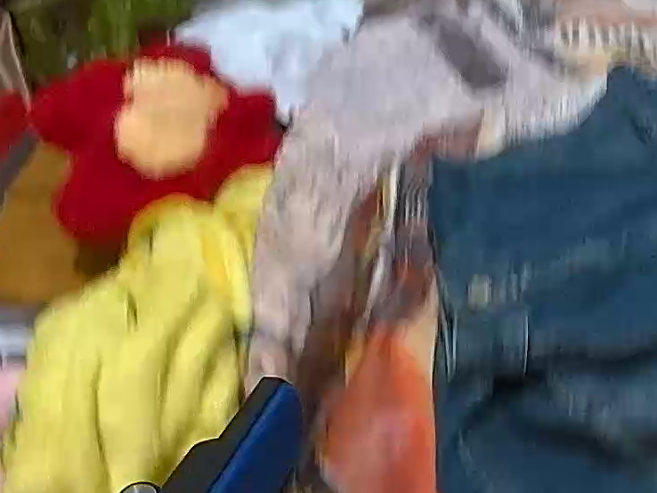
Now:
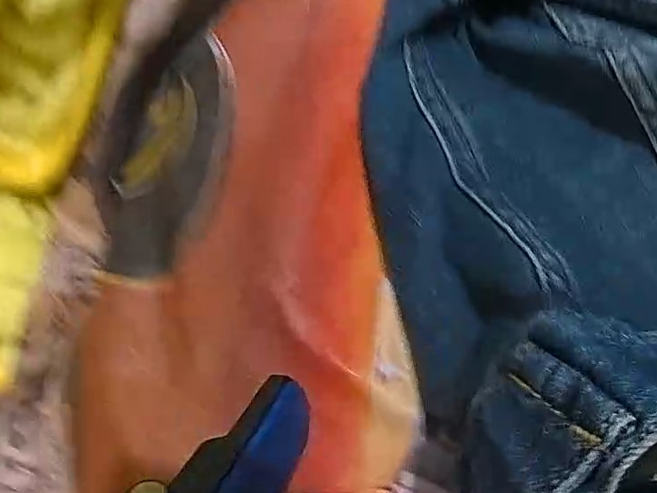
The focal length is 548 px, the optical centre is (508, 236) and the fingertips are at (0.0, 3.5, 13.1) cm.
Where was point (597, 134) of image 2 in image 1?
[603, 469]
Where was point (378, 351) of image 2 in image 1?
out of view
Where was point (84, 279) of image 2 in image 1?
out of view
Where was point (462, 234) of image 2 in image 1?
out of view
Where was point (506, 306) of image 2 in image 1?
out of view
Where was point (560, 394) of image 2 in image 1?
out of view
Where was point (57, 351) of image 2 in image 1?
out of view
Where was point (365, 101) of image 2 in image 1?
[441, 492]
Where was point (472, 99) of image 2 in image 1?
[511, 469]
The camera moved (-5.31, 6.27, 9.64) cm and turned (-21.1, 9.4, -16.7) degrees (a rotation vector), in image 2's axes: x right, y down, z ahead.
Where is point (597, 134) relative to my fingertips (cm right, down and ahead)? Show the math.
Match in image 1: (603, 469)
Lens distortion: too large to triangulate
Depth: about 18.2 cm
Right of the camera = (x - centre x) * depth / focal length = (597 - 508) * 18.2 / 548 = 3.0 cm
Down from the camera = (y - centre y) * depth / focal length = (134 - 236) * 18.2 / 548 = -3.4 cm
Offset = (right, down, depth) - fingertips = (3.0, -3.4, 18.2) - (0.0, 3.5, 13.1) = (3.0, -6.9, 5.1) cm
If I closed now, would that point be between the fingertips? no
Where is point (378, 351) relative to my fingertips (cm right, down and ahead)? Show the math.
Match in image 1: out of view, so can't triangulate
Depth: about 14.9 cm
Right of the camera = (x - centre x) * depth / focal length = (378 - 508) * 14.9 / 548 = -3.5 cm
Down from the camera = (y - centre y) * depth / focal length = (351 - 236) * 14.9 / 548 = 3.1 cm
Offset = (right, down, depth) - fingertips = (-3.5, 3.1, 14.9) - (0.0, 3.5, 13.1) = (-3.5, -0.4, 1.8) cm
If I closed now, would that point be between the fingertips? no
